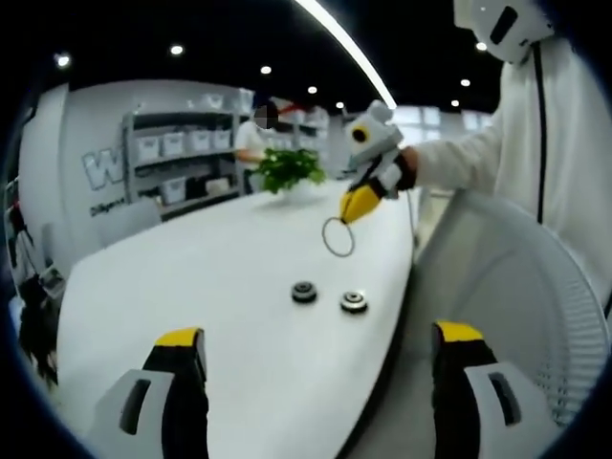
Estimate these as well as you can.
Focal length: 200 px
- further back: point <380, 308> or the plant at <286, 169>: the plant at <286, 169>
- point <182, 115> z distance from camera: 1693 mm
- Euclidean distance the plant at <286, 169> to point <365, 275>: 713 mm
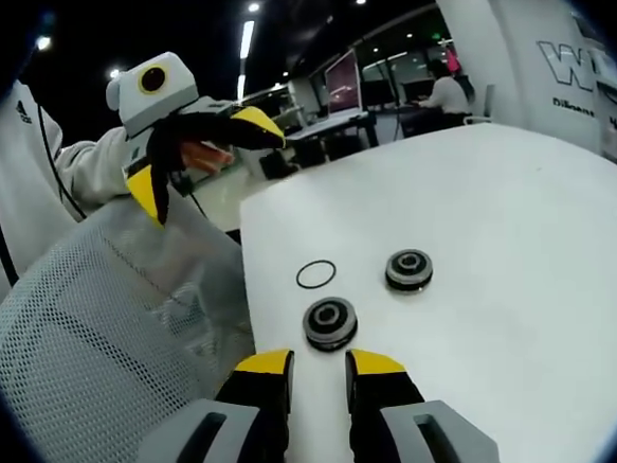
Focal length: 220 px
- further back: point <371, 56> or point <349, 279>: point <371, 56>
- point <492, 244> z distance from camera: 179 mm
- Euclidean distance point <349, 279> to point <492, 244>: 163 mm
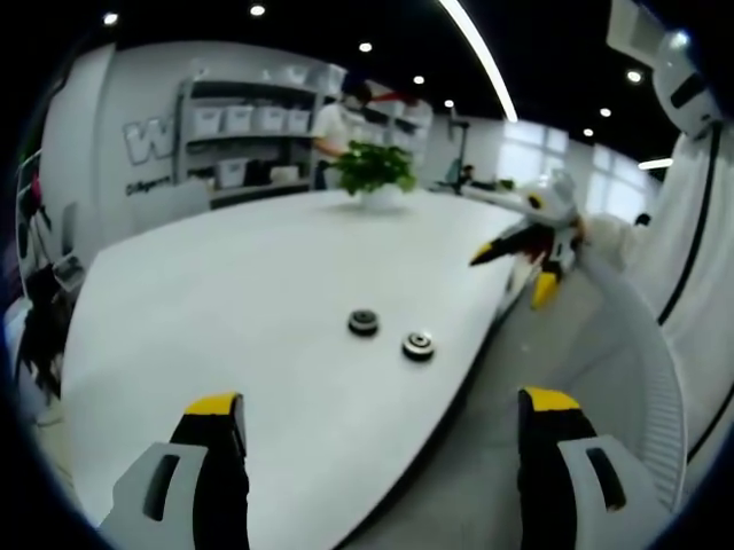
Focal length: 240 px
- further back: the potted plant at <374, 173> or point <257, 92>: point <257, 92>
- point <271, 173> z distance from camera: 2246 mm
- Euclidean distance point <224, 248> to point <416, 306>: 517 mm
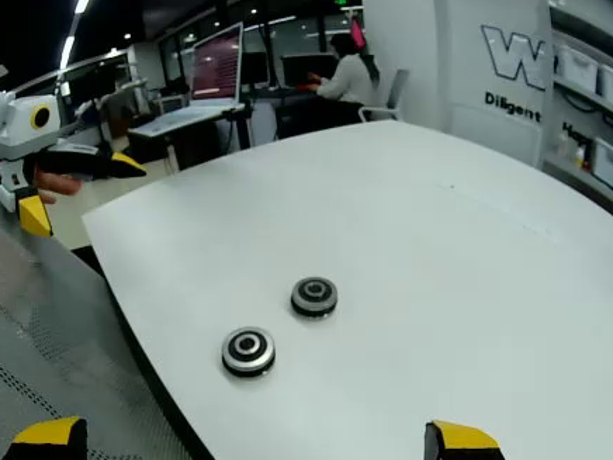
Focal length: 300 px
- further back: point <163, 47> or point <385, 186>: point <163, 47>
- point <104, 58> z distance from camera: 3675 mm
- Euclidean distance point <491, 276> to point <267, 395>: 301 mm
